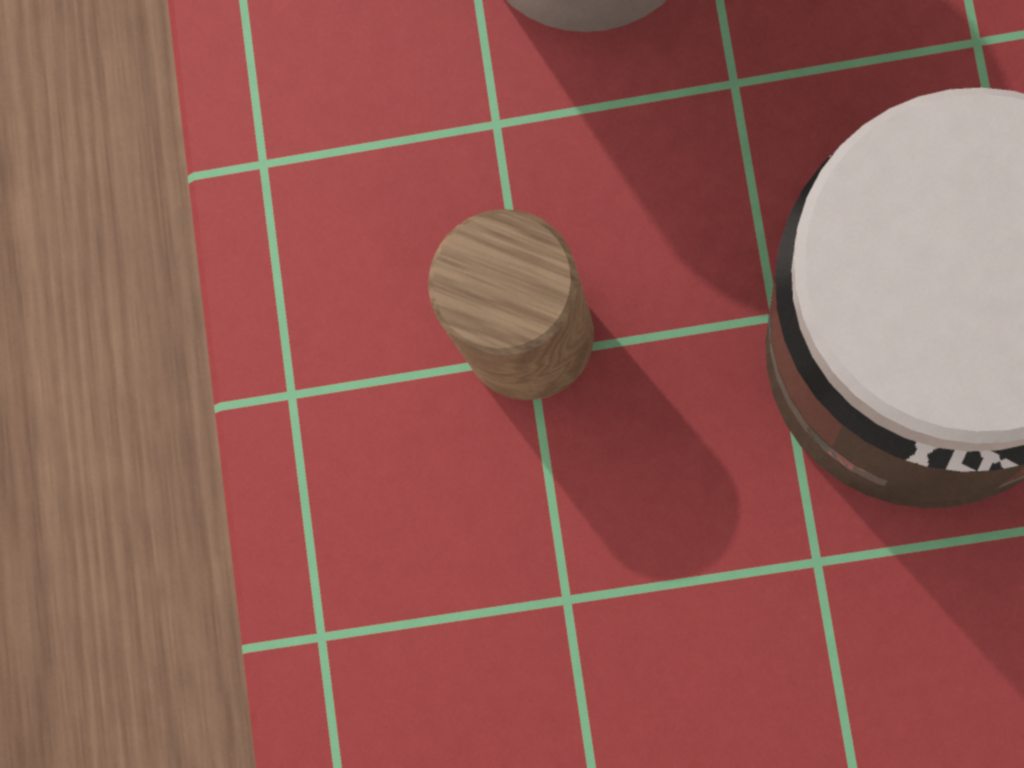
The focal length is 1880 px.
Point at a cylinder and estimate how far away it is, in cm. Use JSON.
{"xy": [513, 303], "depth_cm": 39.9}
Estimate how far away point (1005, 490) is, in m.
0.433
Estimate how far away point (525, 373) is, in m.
0.421
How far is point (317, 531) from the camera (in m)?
0.457
